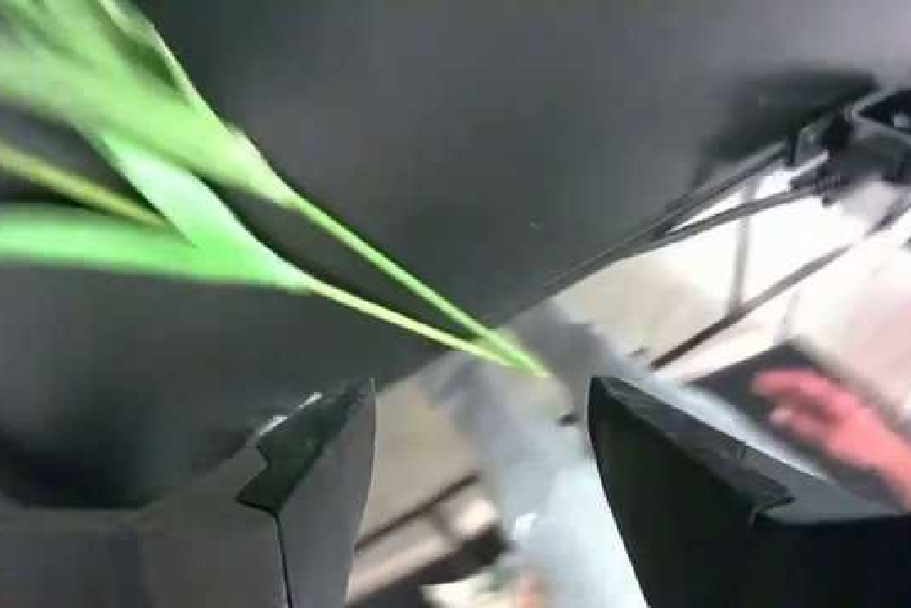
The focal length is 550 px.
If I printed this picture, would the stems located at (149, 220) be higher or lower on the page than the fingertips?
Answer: higher
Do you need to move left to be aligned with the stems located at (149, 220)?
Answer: yes
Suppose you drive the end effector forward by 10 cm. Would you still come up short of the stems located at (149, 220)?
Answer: no
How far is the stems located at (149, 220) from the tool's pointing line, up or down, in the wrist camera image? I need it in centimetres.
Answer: up: 2.2
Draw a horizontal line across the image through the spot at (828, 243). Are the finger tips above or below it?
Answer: below
